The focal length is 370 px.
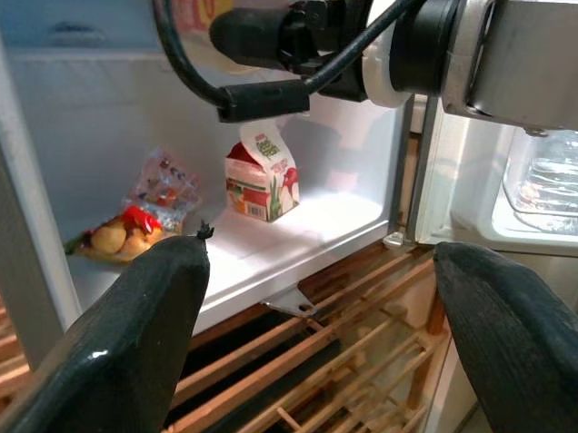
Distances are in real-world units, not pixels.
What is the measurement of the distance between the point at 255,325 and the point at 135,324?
1.020 ft

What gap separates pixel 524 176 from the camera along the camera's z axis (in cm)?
37.4

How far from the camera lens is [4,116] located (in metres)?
0.176

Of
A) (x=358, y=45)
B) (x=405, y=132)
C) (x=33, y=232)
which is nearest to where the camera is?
(x=358, y=45)

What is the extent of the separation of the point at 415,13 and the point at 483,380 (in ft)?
0.463

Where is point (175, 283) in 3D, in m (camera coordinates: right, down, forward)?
(-0.022, 0.013, 0.073)

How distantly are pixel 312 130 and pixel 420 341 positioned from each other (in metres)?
0.344

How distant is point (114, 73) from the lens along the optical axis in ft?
1.146

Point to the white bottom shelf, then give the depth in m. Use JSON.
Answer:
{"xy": [271, 244], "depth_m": 0.391}

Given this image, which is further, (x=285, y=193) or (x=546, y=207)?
(x=285, y=193)

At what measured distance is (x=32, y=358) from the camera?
226mm

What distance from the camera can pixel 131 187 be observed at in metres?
0.372

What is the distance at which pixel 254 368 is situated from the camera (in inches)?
12.27

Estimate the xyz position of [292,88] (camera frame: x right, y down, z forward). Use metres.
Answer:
(0.001, -0.045, 0.130)

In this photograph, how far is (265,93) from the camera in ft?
0.412

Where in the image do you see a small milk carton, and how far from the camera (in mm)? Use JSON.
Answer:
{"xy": [263, 176], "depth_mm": 410}

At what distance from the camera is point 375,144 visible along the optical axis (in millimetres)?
446

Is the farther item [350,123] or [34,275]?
[350,123]

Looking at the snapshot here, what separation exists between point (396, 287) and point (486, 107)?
295 millimetres
